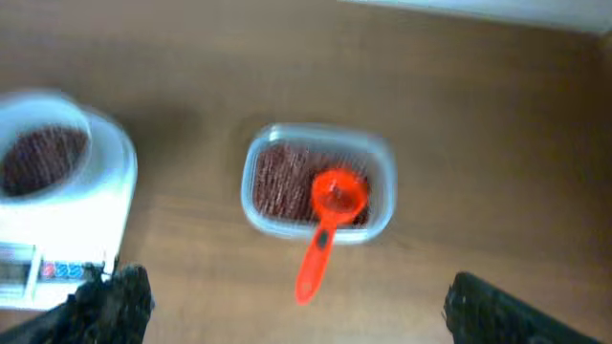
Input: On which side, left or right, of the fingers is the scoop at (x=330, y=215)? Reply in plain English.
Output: Compared with the jaws, the scoop at (x=330, y=215) is off to the right.
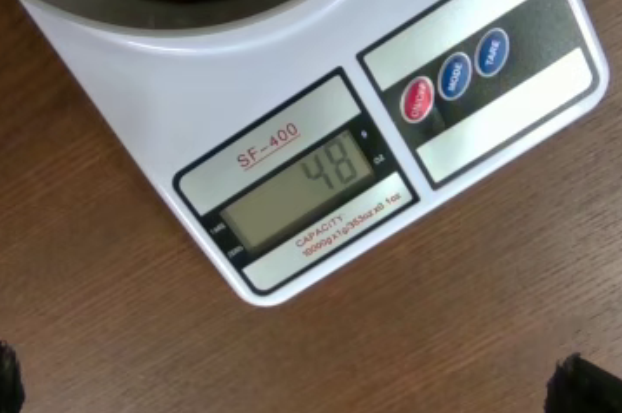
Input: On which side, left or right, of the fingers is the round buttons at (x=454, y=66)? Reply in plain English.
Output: Compared with the jaws, the round buttons at (x=454, y=66) is off to the right.
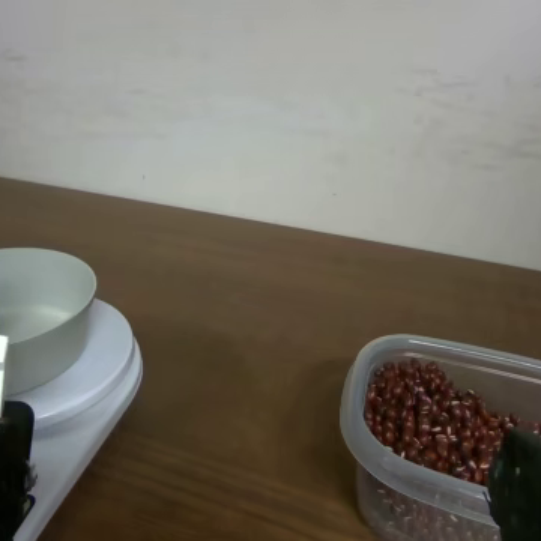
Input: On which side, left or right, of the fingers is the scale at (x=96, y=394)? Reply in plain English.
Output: Compared with the jaws, the scale at (x=96, y=394) is off to the left.
